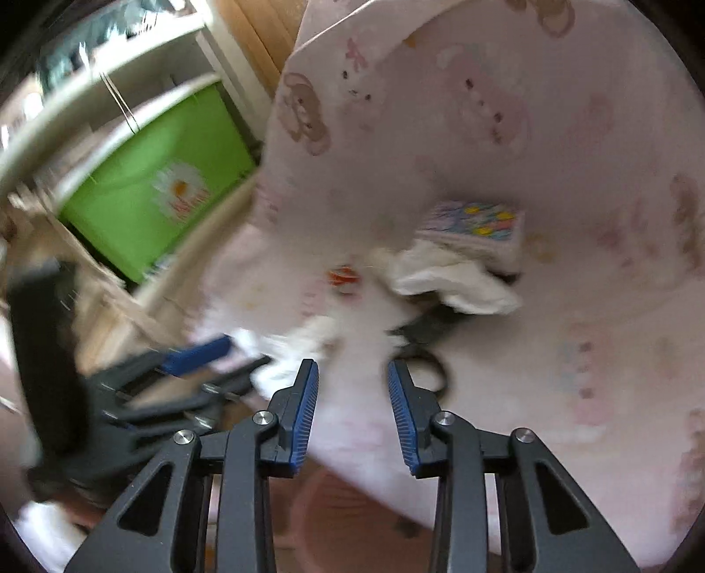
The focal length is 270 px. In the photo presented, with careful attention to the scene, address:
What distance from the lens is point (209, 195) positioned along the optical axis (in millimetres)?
495

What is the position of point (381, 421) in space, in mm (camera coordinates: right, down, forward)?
(17, 71, 143)

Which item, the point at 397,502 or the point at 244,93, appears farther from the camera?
the point at 244,93

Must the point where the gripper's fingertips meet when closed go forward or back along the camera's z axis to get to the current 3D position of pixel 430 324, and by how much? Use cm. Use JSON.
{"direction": "forward", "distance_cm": 3.1}

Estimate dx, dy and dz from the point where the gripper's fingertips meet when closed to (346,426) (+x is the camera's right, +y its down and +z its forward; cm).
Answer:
(-0.4, 4.0, 1.9)

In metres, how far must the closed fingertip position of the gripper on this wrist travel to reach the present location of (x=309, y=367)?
0.025

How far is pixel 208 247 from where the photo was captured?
47.4 centimetres

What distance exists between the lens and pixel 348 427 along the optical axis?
0.483ft

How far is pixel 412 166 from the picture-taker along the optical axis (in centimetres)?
20.9

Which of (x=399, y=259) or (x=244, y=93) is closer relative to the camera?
(x=399, y=259)

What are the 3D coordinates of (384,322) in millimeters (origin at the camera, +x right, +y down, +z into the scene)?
(22, 18, 188)

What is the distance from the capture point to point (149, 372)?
0.470 ft

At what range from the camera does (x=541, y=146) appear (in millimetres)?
131

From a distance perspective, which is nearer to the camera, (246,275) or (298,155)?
(298,155)

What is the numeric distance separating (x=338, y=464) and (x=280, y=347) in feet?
0.273

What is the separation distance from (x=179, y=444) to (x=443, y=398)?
12.9 centimetres

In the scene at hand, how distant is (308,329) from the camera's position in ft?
0.601

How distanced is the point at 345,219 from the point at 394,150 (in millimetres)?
92

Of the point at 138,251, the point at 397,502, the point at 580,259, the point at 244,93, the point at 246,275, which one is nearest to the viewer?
the point at 397,502

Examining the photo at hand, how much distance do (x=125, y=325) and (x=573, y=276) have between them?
0.612m

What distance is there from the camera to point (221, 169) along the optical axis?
49.9cm

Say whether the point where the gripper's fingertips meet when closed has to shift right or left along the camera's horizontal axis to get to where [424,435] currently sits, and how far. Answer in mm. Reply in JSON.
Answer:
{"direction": "right", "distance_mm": 21}

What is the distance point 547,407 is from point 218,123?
68.2 centimetres

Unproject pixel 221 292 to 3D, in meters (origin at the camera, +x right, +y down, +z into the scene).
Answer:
(-0.153, -0.006, 0.292)

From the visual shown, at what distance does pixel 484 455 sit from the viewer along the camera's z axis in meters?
0.064

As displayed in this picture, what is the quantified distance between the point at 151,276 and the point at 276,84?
1.884ft

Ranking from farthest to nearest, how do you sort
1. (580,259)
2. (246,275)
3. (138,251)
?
(138,251) → (246,275) → (580,259)
